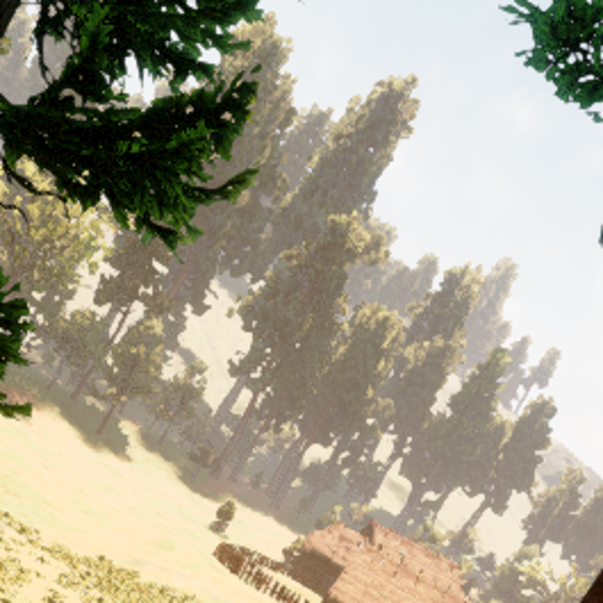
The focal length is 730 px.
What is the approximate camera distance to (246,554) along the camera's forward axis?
58077 millimetres

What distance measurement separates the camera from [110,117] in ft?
34.9

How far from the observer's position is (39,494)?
4273 centimetres

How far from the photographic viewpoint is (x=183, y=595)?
36.0 m

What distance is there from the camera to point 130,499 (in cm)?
5911

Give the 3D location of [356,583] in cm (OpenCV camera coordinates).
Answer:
(420, 2186, 5392)

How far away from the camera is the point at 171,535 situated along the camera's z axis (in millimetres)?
45867

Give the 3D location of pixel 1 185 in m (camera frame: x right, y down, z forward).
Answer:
(-28.22, -10.35, 68.45)

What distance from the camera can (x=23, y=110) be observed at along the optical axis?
10.9 metres

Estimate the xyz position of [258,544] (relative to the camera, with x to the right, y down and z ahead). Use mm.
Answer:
(-4356, 24559, 69843)

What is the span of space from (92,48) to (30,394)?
226 feet

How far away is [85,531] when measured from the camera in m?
39.9

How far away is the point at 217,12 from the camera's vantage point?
1546 cm
